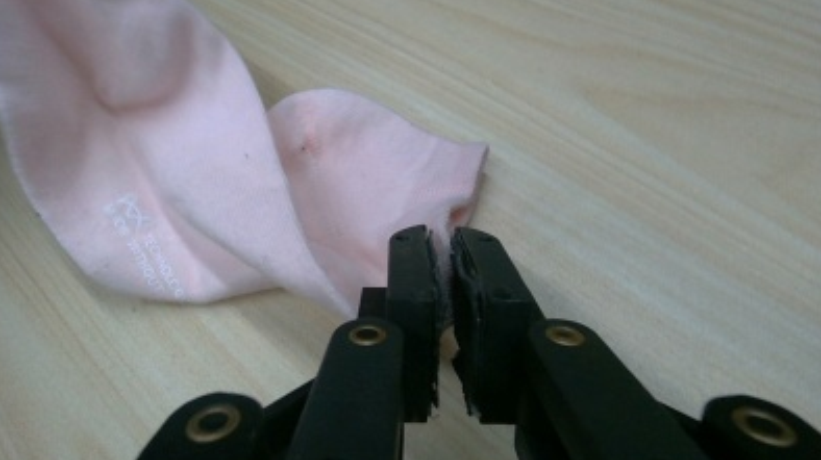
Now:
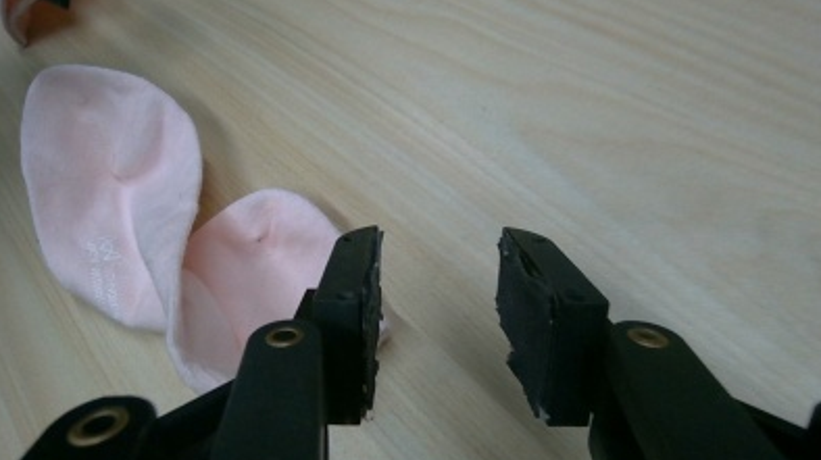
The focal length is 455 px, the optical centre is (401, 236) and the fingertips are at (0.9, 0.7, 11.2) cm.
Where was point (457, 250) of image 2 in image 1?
[535, 213]
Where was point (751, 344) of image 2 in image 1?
out of view
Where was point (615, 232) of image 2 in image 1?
[703, 187]
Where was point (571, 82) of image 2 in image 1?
[629, 44]
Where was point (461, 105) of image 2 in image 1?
[515, 67]
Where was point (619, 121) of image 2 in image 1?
[686, 81]
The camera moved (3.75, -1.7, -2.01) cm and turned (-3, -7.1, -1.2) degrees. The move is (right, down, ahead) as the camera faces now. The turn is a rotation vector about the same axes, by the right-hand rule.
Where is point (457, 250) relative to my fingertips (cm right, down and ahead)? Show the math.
Same point in image 1: (535, 213)
Lens distortion: small
Corrected for the turn = (535, 213) rotated by (3, 7.1, 1.2) degrees = (600, 191)
Disparity in x = 600 - 457 = 143 px
Pixels from centre = 600 - 401 = 199 px
Depth = (focal length * move right - pixels from centre * move ahead) / disparity = (455 * 3.75 - 199 * (-2.01)) / 143 = (1706.25 - (-399.99)) / 143 = 2106.24 / 143 = 14.7 cm
Right of the camera = (x - centre x) * depth / focal length = (457 - 401) * 14.7 / 455 = 1.8 cm
Down from the camera = (y - centre y) * depth / focal length = (250 - 236) * 14.7 / 455 = 0.5 cm
From the fingertips = (right, down, depth) - fingertips = (1.8, 0.5, 14.7) - (0.9, 0.7, 11.2) = (0.9, -0.2, 3.5) cm
Is that point where the fingertips would close? no
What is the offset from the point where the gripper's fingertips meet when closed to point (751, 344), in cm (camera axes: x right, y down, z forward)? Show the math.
Same point in image 1: out of view, so can't triangulate
Depth ≈ 11.8 cm
Right of the camera = (x - centre x) * depth / focal length = (751 - 401) * 11.8 / 455 = 9.1 cm
Down from the camera = (y - centre y) * depth / focal length = (344 - 236) * 11.8 / 455 = 2.8 cm
From the fingertips = (right, down, depth) - fingertips = (9.1, 2.8, 11.8) - (0.9, 0.7, 11.2) = (8.2, 2.1, 0.6) cm
Is that point where the fingertips would close? no
